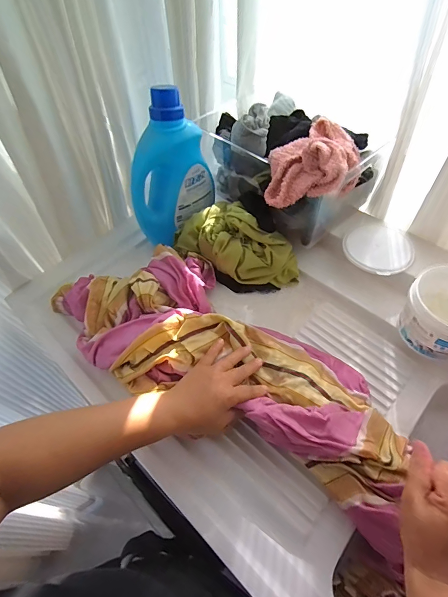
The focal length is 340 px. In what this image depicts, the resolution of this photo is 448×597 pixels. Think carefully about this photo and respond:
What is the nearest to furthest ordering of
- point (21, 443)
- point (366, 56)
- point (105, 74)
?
1. point (21, 443)
2. point (105, 74)
3. point (366, 56)

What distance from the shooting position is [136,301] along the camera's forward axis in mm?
574

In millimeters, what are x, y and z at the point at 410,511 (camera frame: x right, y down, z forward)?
(183, 209, 328)

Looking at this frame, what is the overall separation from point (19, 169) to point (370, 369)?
2.215ft

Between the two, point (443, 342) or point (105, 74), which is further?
point (105, 74)

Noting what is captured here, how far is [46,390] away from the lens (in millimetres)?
805

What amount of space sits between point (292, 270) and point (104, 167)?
0.427 m

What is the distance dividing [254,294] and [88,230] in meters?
0.419

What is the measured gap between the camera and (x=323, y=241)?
0.698 meters

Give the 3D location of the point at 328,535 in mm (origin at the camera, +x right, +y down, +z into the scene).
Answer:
(135, 308, 435)

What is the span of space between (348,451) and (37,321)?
2.052 feet

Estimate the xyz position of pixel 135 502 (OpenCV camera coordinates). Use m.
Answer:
(-0.385, 0.889, 1.466)

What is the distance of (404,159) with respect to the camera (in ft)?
1.930

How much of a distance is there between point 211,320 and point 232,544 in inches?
11.47

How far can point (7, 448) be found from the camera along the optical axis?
0.322 meters

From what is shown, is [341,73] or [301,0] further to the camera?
[341,73]

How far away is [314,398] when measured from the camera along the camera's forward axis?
0.459 metres

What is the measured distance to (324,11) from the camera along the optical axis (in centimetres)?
67.6

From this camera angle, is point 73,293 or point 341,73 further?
point 341,73

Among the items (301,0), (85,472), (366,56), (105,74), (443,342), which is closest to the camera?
(85,472)

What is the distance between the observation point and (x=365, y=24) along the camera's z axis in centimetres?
70.0

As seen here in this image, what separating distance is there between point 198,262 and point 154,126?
0.803 ft

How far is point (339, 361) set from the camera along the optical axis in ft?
1.783
